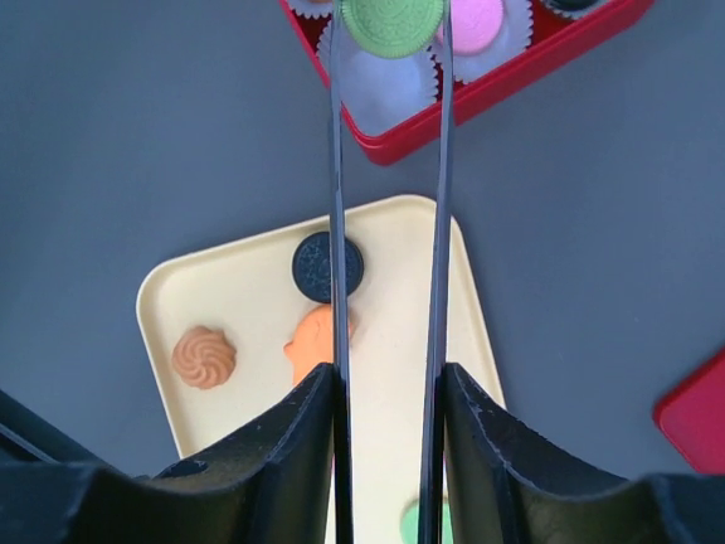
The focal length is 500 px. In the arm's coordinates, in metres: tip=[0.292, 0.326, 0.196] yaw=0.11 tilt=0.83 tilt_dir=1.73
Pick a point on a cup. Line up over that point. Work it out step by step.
Cup: pixel (378, 90)
Where the gripper would land: (406, 324)
Gap right in the image ≈ -0.019 m
Gap up in the image ≈ 0.149 m
Image right, in the arm's axes = (cos(yaw), sin(yaw)) = (cos(0.11), sin(0.11)) = (0.994, 0.110)
Image up, in the arm's axes = (-sin(yaw), cos(yaw)) = (-0.110, 0.994)
Move = gap right * image right + gap up * image up = -0.019 * (0.994, 0.110) + 0.149 * (-0.110, 0.994) = (-0.035, 0.146) m
Target = tip + move = (0.292, 0.326) + (-0.035, 0.146) = (0.257, 0.472) m
Distance to move = sqrt((-0.035)^2 + 0.146^2) = 0.150 m
Lined up before the move (within 0.02 m)? 0.150 >= 0.02, so no
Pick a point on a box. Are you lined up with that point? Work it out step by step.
Box: pixel (530, 68)
Where the gripper would land: (406, 324)
Gap right in the image ≈ 0.070 m
Gap up in the image ≈ 0.149 m
Image right, in the arm's axes = (cos(yaw), sin(yaw)) = (cos(0.11), sin(0.11)) = (0.994, 0.110)
Image up, in the arm's axes = (-sin(yaw), cos(yaw)) = (-0.110, 0.994)
Move = gap right * image right + gap up * image up = 0.070 * (0.994, 0.110) + 0.149 * (-0.110, 0.994) = (0.053, 0.156) m
Target = tip + move = (0.292, 0.326) + (0.053, 0.156) = (0.345, 0.482) m
Distance to move = sqrt(0.053^2 + 0.156^2) = 0.165 m
Lined up (within 0.02 m)? 0.165 >= 0.02, so no
